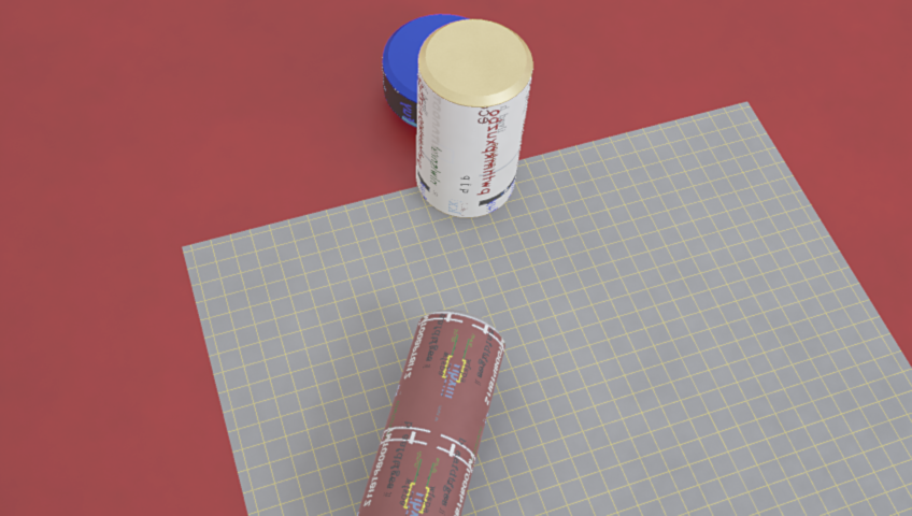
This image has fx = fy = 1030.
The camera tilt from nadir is 31 degrees.
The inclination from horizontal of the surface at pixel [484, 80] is 0 degrees.
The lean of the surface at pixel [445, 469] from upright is 59 degrees.
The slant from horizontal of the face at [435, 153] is 90 degrees.
